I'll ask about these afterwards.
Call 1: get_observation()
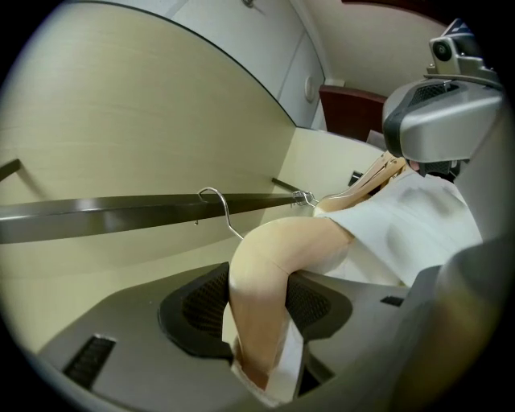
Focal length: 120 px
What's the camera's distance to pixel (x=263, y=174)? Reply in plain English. I'd say 48.1 cm.
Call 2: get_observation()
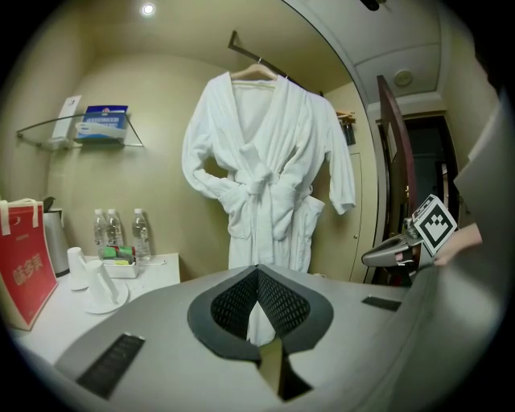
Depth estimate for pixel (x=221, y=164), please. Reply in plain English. I'd estimate 37.7 cm.
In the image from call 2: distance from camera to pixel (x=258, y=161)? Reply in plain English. Approximately 31.1 cm.
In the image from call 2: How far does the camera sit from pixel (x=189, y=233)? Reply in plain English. It's roughly 51.5 cm from the lens.
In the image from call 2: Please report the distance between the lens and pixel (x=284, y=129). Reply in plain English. It's roughly 36.7 cm from the lens.
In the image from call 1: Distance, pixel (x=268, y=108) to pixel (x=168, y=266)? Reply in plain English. It comes to 57.1 cm.
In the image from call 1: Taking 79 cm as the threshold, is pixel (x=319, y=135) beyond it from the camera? Nope.
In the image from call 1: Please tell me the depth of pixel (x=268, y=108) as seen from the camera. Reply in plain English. The camera is 33.1 cm from pixel (x=268, y=108).
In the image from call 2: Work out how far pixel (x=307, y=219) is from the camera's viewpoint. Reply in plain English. The depth is 43.8 cm.
